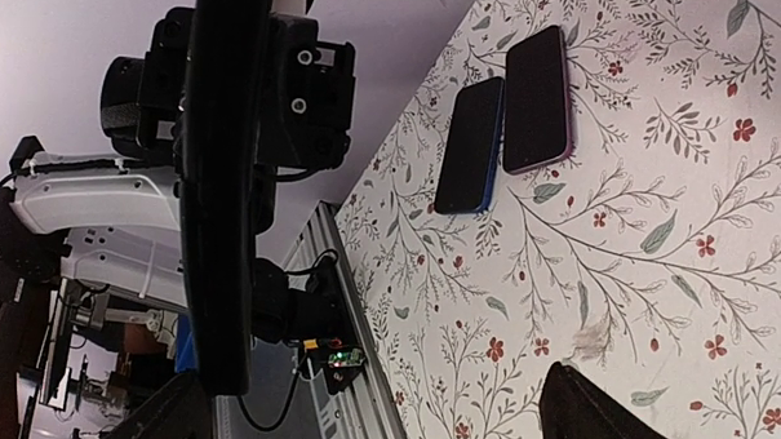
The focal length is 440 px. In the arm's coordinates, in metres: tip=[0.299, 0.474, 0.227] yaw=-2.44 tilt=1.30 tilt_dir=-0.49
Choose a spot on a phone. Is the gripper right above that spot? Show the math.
Phone: at (469, 163)
Spot straight below the gripper: (677, 393)
Error right in the picture ≈ -0.124 m
Error up in the picture ≈ 0.257 m
Picture right, in the arm's axes = (cos(yaw), sin(yaw)) = (cos(-2.44), sin(-2.44)) = (-0.764, -0.645)
Picture up, in the arm's axes = (-sin(yaw), cos(yaw)) = (0.645, -0.764)
Move = error right × picture right + error up × picture up = -0.124 × (-0.764, -0.645) + 0.257 × (0.645, -0.764) = (0.261, -0.116) m
New position = tip + move = (0.299, 0.474) + (0.261, -0.116) = (0.560, 0.358) m
Length of the move = √(0.261² + (-0.116)²) = 0.286 m
Lined up (within 0.02 m)? 0.286 ≥ 0.02, so no
